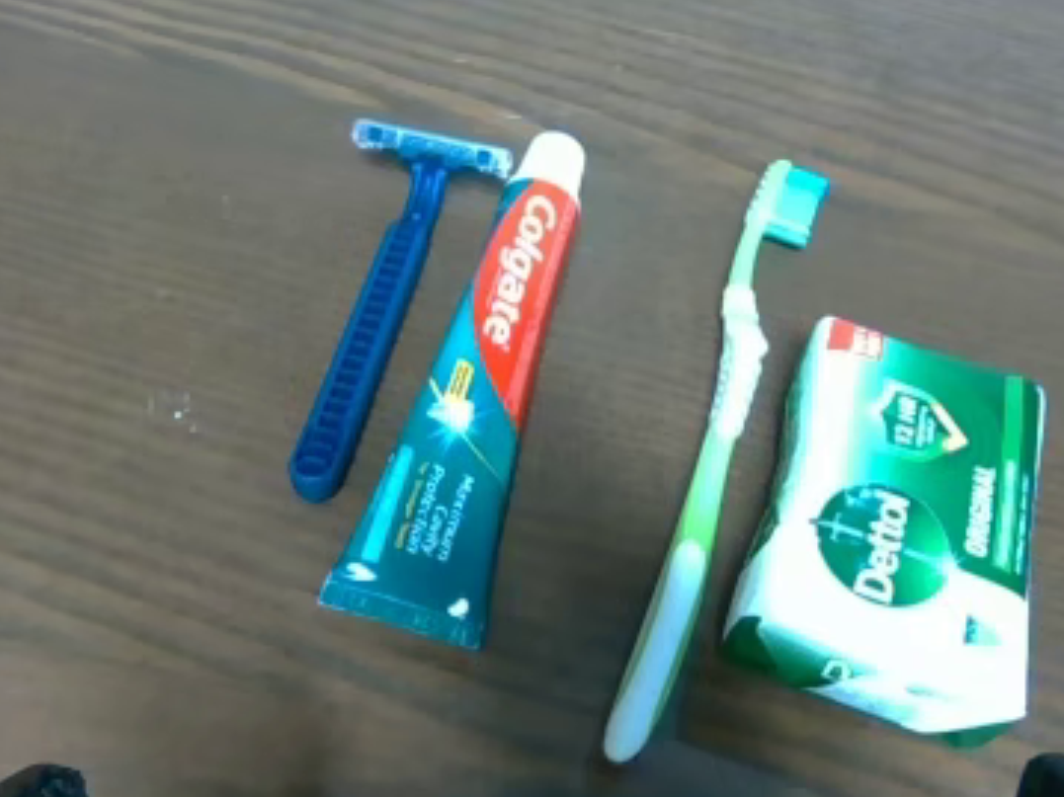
Suppose the image is cut in two down the middle and only the right piece is saved. Is the green soap pack in the saved piece?
a) no
b) yes
b
To correct an aim that landed on the green soap pack when the toothpaste tube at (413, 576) was the target, which way in the image should it move, left or right?
a) right
b) left
b
